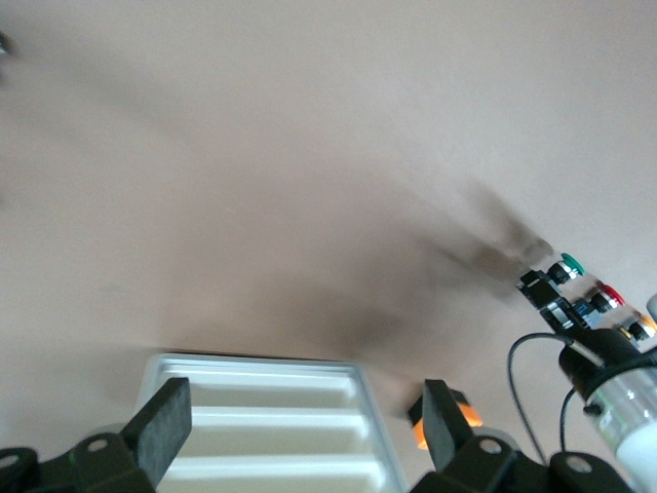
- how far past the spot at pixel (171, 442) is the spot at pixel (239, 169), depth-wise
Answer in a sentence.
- That's about 30.0 cm.
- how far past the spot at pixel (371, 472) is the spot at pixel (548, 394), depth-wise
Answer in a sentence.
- That's about 24.1 cm.
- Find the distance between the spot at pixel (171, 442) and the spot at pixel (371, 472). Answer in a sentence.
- The distance is about 39.3 cm.
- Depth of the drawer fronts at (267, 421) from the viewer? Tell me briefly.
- Approximately 48.7 cm.
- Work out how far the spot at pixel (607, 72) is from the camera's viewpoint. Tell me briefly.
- Estimated at 45.1 cm.
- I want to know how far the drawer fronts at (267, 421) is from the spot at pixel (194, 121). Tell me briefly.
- ~35.7 cm
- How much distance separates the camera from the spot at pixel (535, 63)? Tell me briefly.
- Looks like 43.3 cm.
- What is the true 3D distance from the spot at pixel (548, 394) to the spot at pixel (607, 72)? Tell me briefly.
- About 53.0 cm.
